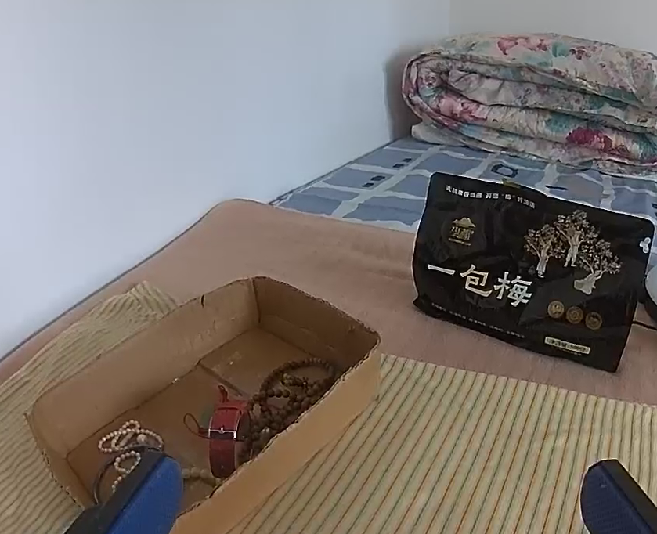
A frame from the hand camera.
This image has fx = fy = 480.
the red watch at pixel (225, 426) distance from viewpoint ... 31.0 cm.
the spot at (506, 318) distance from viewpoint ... 46.1 cm.
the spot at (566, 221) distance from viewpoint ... 41.4 cm.
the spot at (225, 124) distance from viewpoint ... 77.2 cm.
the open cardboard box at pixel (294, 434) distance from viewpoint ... 31.2 cm.
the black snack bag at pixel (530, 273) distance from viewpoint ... 44.6 cm.
